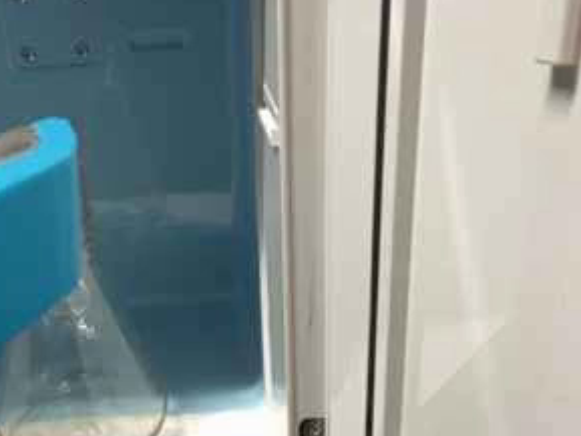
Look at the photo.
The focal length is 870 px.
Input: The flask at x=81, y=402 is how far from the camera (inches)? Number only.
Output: 17.4
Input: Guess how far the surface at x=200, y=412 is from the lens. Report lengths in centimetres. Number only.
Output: 43.7
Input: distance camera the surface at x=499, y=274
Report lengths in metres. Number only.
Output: 0.247
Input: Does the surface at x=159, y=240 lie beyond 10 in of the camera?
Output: Yep
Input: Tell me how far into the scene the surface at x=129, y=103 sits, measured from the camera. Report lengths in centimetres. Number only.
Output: 48.8
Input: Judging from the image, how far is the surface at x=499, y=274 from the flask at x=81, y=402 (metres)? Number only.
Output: 0.268
